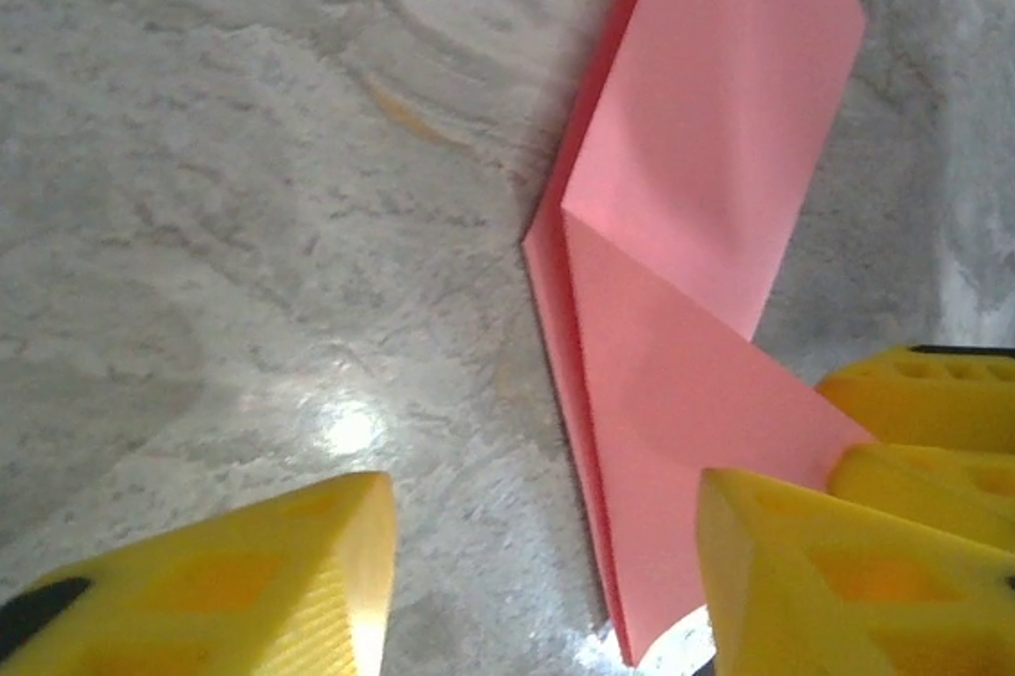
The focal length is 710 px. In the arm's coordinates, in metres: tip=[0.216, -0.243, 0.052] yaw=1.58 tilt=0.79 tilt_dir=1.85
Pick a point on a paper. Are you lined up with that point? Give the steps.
Paper: at (718, 71)
Going straight down, the gripper lands at: (378, 406)
Error right in the picture ≈ 0.088 m
Error up in the picture ≈ 0.055 m
Picture right, in the arm's axes = (cos(yaw), sin(yaw)) = (cos(1.58), sin(1.58)) = (-0.009, 1.000)
Picture up, in the arm's axes = (-sin(yaw), cos(yaw)) = (-1.000, -0.009)
Move = error right * picture right + error up * picture up = 0.088 * (-0.009, 1.000) + 0.055 * (-1.000, -0.009) = (-0.056, 0.088) m
Target = tip + move = (0.216, -0.243) + (-0.056, 0.088) = (0.160, -0.155) m
Length of the move = sqrt((-0.056)^2 + 0.088^2) = 0.104 m
Lined up (within 0.02 m)? 0.104 >= 0.02, so no
